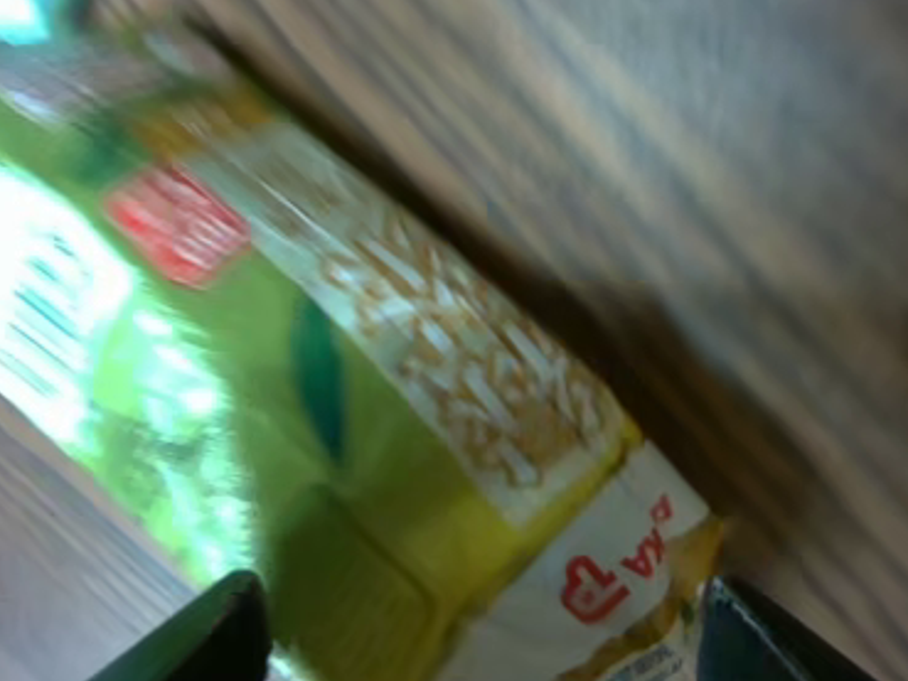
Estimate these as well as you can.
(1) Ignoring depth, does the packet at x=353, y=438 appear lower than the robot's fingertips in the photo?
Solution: no
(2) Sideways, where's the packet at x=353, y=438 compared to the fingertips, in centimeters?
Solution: 1.6 cm to the left
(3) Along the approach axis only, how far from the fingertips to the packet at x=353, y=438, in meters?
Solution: 0.015 m
